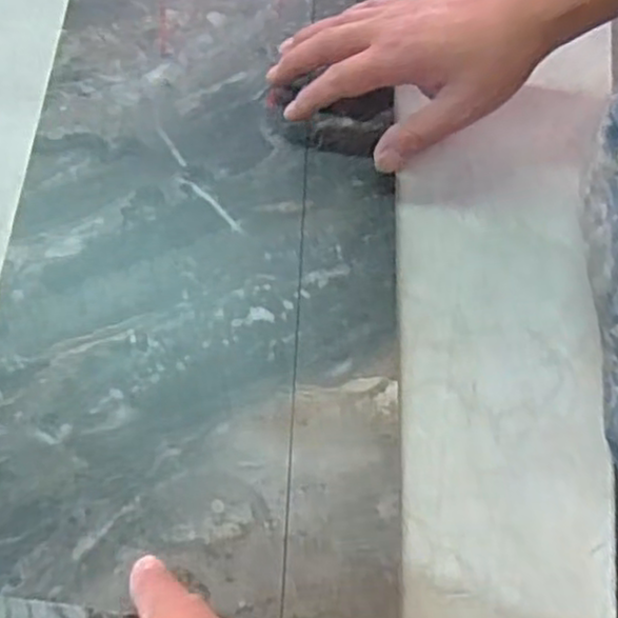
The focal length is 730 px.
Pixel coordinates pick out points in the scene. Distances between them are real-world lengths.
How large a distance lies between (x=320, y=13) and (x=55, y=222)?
0.858ft

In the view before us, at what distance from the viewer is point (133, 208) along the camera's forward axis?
482 millimetres

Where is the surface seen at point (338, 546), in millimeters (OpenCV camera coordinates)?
(13, 125, 423)

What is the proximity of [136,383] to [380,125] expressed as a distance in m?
0.244

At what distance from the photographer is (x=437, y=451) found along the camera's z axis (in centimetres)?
45.2

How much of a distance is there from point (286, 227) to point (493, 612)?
243mm

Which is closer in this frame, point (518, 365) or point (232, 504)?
point (232, 504)

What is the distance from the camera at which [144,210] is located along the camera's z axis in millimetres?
483

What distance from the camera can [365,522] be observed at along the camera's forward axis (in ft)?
1.404

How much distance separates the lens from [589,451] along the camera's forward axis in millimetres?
459

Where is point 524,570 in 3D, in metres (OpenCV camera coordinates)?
(0.112, 0.136, 0.436)

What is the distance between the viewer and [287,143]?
50.7 centimetres

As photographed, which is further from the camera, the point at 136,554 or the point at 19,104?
the point at 19,104

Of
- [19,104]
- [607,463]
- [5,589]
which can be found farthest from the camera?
[19,104]

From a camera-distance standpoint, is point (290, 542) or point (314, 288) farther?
point (314, 288)

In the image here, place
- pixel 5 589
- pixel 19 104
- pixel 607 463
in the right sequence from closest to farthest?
pixel 5 589 → pixel 607 463 → pixel 19 104

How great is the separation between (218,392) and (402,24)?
25.0 centimetres

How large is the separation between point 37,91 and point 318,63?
216mm

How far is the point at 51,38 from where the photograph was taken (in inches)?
21.34

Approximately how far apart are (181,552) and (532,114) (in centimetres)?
37.9

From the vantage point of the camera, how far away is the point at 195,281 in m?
0.467

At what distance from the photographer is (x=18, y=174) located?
1.609 ft

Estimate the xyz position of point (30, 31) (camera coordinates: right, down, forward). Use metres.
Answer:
(-0.224, -0.223, 0.545)
